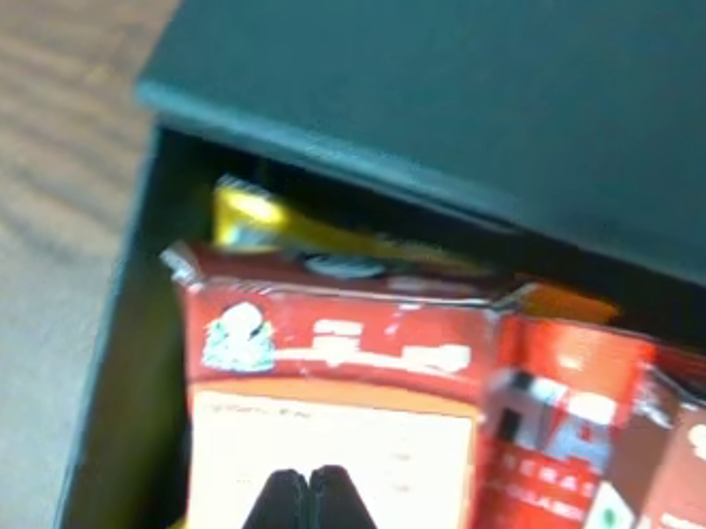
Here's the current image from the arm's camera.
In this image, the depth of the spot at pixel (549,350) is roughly 17.4cm.
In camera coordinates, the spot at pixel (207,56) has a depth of 13.6cm.
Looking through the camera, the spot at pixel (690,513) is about 13.7cm away.
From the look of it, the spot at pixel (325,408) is 13.4cm from the camera.
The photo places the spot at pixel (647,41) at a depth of 13.6cm.
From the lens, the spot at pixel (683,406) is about 13.6cm away.
